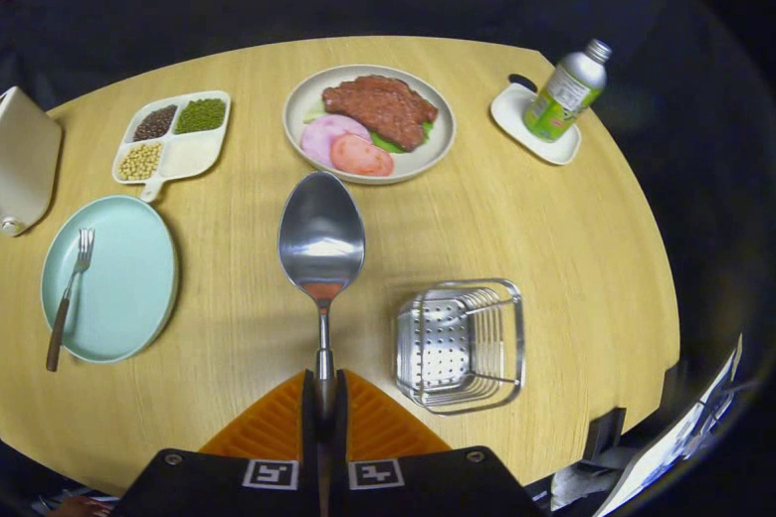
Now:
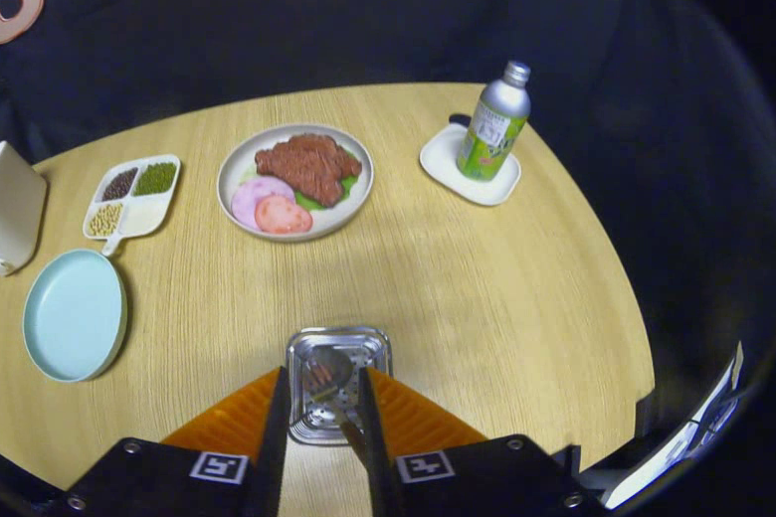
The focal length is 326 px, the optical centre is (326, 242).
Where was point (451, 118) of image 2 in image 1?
[510, 78]
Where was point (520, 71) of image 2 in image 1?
[604, 49]
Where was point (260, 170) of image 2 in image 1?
[329, 108]
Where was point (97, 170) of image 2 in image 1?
[122, 112]
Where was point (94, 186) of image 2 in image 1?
[122, 126]
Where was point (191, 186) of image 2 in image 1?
[244, 123]
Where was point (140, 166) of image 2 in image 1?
[180, 103]
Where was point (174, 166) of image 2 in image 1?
[223, 102]
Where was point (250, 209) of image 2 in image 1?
[323, 147]
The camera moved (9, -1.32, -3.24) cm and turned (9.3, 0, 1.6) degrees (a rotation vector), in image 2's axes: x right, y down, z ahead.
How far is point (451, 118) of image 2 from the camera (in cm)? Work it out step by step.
In image 1: (510, 78)
Lens distortion: too large to triangulate
Depth ≈ 50.7 cm
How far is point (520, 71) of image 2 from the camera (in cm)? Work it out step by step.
In image 1: (604, 49)
Lens distortion: too large to triangulate
Depth ≈ 26.3 cm
